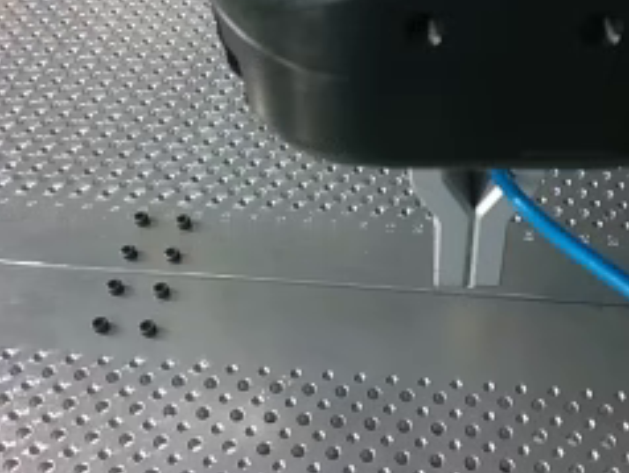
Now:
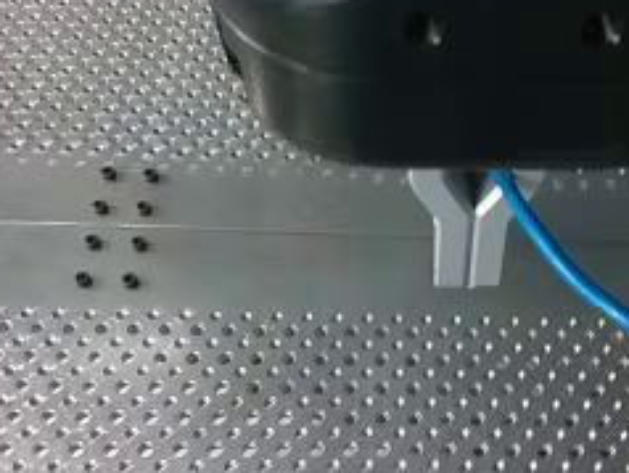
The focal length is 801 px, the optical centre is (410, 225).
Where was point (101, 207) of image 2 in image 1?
[130, 252]
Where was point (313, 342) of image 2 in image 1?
[331, 402]
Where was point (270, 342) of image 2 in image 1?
[286, 400]
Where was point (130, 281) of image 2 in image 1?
[148, 328]
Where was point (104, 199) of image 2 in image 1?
[133, 244]
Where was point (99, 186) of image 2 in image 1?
[130, 231]
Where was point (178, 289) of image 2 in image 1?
[197, 338]
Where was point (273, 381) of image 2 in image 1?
[285, 443]
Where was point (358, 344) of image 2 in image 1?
[380, 407]
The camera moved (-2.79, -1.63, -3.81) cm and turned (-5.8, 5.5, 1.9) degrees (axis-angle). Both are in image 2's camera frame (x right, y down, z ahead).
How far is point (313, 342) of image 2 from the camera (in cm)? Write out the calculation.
Same point in image 1: (331, 402)
Lens distortion: small
Without the rotation = (331, 402) rotated by (5.8, -5.5, -1.9) degrees = (259, 324)
Disparity in x = 259 − 313 = -54 px
Pixels from centre = 259 − 410 = -151 px
Depth = (focal length × move right − pixels from centre × move ahead) / disparity = (801 × (-2.79) − (-151) × (-3.81)) / (-54) = (-2234.79 − 575.31) / (-54) = -2810.1 / (-54) = 52.0 cm
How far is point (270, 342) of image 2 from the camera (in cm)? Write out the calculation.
Same point in image 1: (286, 400)
Lens distortion: small
Without the rotation = (286, 400) rotated by (5.8, -5.5, -1.9) degrees = (213, 324)
Disparity in x = 213 − 270 = -57 px
Pixels from centre = 213 − 410 = -197 px
Depth = (focal length × move right − pixels from centre × move ahead) / disparity = (801 × (-2.79) − (-197) × (-3.81)) / (-57) = (-2234.79 − 750.57) / (-57) = -2985.36 / (-57) = 52.4 cm
